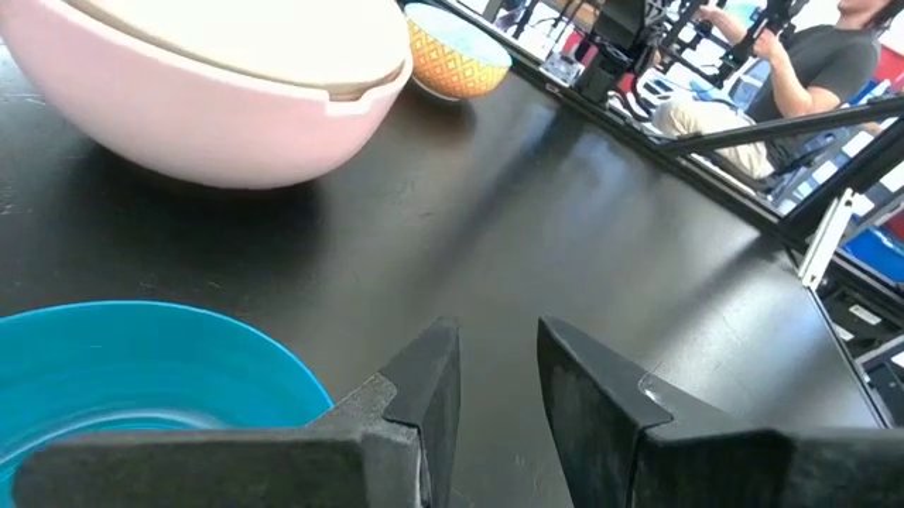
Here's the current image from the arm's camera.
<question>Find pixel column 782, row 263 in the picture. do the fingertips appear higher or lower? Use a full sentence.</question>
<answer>The fingertips are lower in the picture.</answer>
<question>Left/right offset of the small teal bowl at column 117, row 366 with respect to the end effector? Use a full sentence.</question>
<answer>Measured sideways from the fingers, the position of the small teal bowl at column 117, row 366 is 5.0 inches to the left.</answer>
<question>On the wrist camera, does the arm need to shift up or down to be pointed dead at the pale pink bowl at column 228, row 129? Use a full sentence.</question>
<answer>Per the wrist feed, pointing the jaws at the pale pink bowl at column 228, row 129 needs a move up.</answer>
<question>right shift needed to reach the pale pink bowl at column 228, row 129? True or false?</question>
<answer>False.</answer>
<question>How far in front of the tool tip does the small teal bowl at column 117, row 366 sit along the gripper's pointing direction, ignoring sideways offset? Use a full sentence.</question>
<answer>The forward offset of the small teal bowl at column 117, row 366 from the gripper's fingertips along the tool axis is 1.5 inches.</answer>
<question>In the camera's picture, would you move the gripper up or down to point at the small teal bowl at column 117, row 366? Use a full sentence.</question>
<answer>In the wrist camera frame, the gripper points at the small teal bowl at column 117, row 366 by going down.</answer>
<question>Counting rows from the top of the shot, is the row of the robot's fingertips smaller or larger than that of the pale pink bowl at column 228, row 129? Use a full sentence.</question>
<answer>The row number is larger for the robot's fingertips.</answer>
